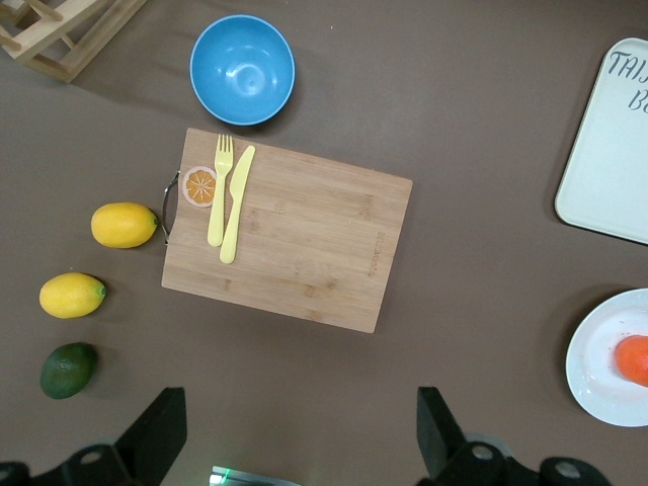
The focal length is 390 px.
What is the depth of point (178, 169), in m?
0.57
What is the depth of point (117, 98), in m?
0.55
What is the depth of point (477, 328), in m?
0.61
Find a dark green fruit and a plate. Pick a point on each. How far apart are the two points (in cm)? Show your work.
Dark green fruit: at (68, 370), depth ≈ 56.2 cm
Plate: at (597, 370), depth ≈ 61.4 cm
Gap across the image ≈ 80.2 cm
Depth gap = 61.4 - 56.2 = 5.2 cm
Straight-line distance = √(gap across the image² + depth gap²) = √(80.2² + 5.2²) = 80.4 cm
